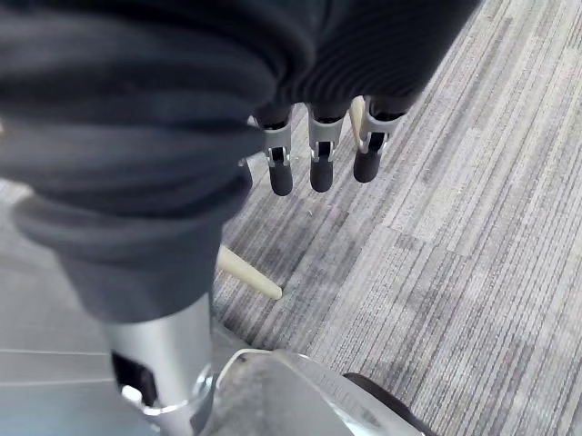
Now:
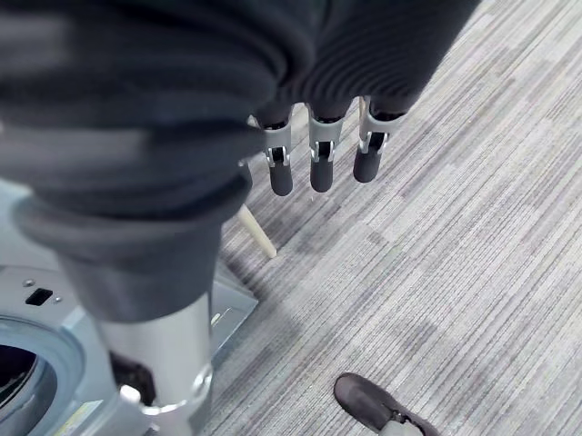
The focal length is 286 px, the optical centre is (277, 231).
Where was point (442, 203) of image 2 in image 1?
[479, 177]
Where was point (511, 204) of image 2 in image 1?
[570, 156]
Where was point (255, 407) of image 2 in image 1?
out of view
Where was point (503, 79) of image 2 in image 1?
[498, 21]
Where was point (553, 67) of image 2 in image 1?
out of view
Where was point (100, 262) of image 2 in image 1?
on the gripper
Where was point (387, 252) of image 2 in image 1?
[428, 256]
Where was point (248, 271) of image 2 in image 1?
[251, 324]
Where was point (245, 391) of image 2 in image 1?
out of view
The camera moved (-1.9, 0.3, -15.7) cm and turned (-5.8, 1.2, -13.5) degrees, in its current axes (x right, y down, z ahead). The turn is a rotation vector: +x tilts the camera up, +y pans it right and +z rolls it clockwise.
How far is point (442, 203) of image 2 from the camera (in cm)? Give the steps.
Same point in image 1: (479, 177)
Lens distortion: small
Without the rotation = (479, 177) rotated by (5.8, -1.2, 13.5) degrees = (484, 196)
Shift in x = 484 - 442 = 42 px
Pixels from centre = 484 - 277 = 207 px
Depth = (focal length * move right - pixels from centre * move ahead) / shift = (286 * (-1.9) - 207 * (-15.7)) / 42 = (-543.4 - (-3249.9)) / 42 = 2706.5 / 42 = 64.4 cm
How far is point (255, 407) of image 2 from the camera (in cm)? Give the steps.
Same point in image 1: out of view, so can't triangulate
Estimated depth: about 57.7 cm
